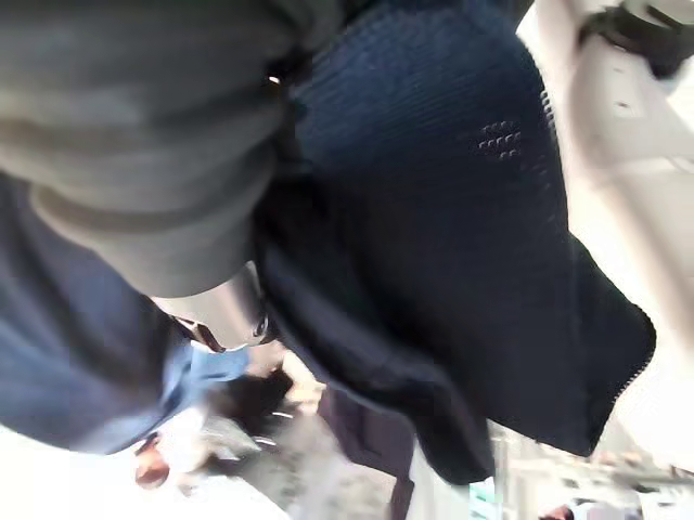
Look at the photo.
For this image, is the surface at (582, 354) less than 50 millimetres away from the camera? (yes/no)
no
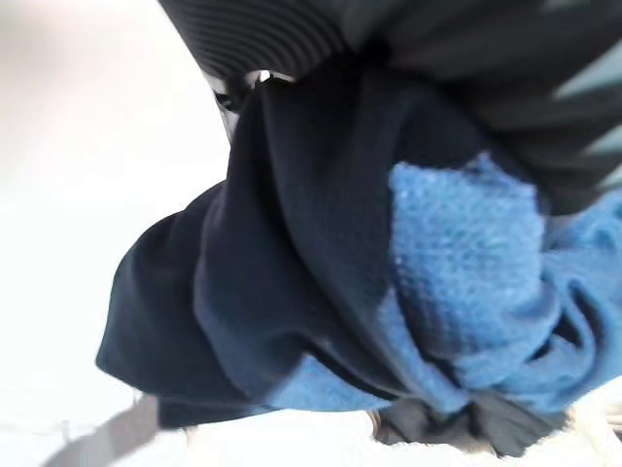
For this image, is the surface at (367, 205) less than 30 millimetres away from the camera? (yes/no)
no
